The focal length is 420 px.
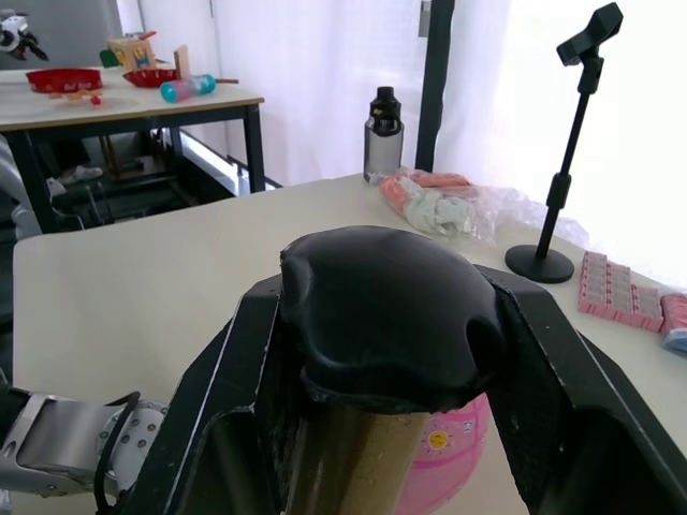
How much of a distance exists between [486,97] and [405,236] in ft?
3.154

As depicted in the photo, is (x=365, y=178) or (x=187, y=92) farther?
(x=187, y=92)

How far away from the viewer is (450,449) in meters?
0.264

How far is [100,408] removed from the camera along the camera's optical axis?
0.302 m

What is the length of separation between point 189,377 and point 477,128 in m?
1.012

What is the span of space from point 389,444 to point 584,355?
0.139 feet

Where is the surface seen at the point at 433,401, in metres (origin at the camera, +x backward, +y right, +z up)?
(-0.061, 0.014, -0.021)

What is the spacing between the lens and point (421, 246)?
3.04 inches

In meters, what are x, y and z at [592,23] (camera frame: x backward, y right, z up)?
(-0.496, 0.304, 0.281)

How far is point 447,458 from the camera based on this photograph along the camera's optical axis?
10.43 inches

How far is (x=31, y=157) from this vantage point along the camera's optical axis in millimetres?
1233

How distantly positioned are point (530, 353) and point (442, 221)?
2.135 ft

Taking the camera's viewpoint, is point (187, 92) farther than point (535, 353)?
Yes

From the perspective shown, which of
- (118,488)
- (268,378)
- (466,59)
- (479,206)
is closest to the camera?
(268,378)

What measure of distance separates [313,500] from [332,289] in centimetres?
6.1

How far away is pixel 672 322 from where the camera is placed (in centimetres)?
50.4

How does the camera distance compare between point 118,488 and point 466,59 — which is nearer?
point 118,488

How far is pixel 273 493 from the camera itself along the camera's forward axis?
64 millimetres

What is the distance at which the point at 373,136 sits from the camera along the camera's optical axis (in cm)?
87.1

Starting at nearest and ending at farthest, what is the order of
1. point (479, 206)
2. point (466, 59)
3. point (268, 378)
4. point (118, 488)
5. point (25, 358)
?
point (268, 378) → point (118, 488) → point (25, 358) → point (479, 206) → point (466, 59)

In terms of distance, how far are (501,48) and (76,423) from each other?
3.114 ft

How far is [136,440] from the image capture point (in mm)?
285

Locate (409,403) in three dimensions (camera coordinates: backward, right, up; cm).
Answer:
(-6.1, 1.0, -2.2)
